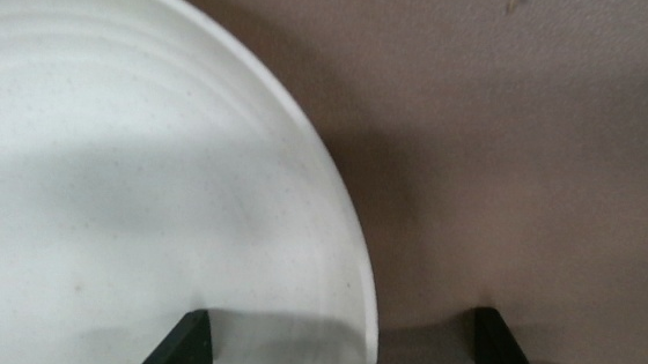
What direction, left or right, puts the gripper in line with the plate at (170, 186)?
Left.
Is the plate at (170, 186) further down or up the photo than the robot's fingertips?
Up.
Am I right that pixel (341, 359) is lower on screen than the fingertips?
Yes.
